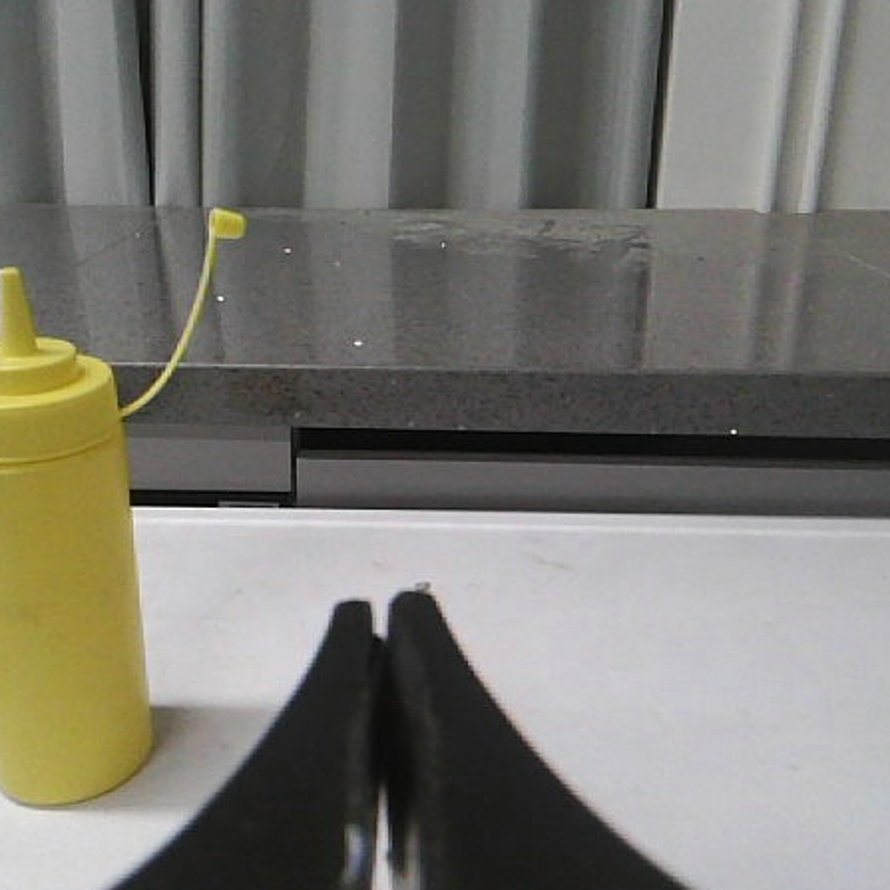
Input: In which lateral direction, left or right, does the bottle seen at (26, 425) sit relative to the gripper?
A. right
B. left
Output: B.
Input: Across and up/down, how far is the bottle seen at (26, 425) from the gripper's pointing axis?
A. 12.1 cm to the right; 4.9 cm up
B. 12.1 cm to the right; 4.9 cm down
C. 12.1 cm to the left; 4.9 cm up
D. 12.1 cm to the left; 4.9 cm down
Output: D.
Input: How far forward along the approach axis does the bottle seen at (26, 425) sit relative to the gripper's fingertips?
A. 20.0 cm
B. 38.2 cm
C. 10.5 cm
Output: A.
